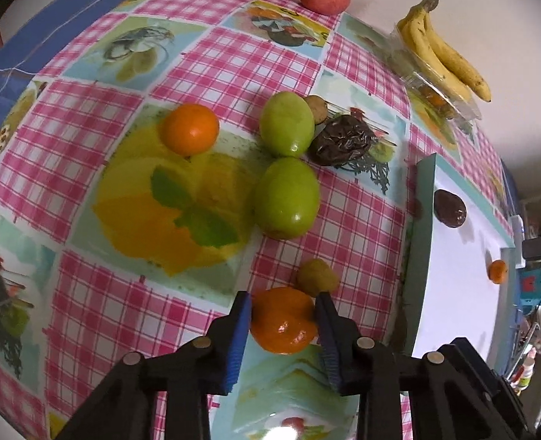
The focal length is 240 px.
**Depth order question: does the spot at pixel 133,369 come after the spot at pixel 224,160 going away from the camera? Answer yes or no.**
no

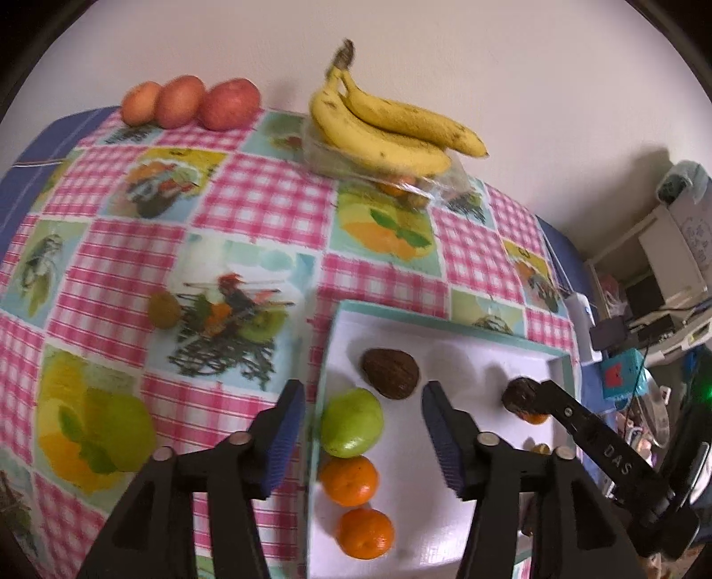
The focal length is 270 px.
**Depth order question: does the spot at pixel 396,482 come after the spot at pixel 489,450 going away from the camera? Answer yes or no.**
yes

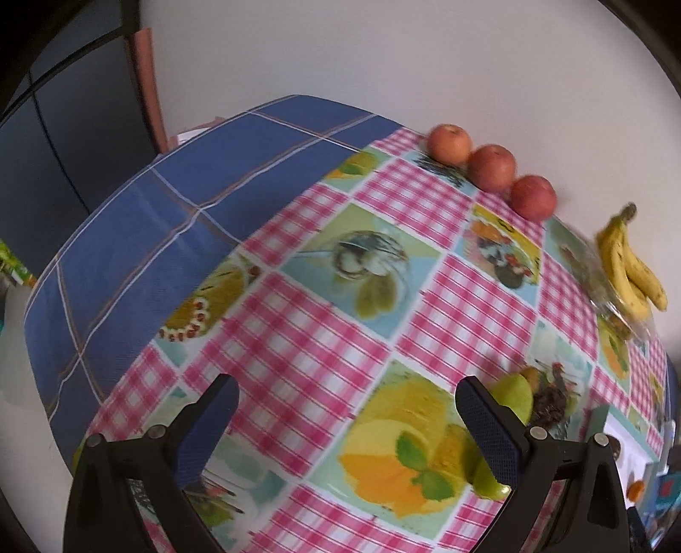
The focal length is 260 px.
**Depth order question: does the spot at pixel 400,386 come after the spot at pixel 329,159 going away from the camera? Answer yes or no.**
no

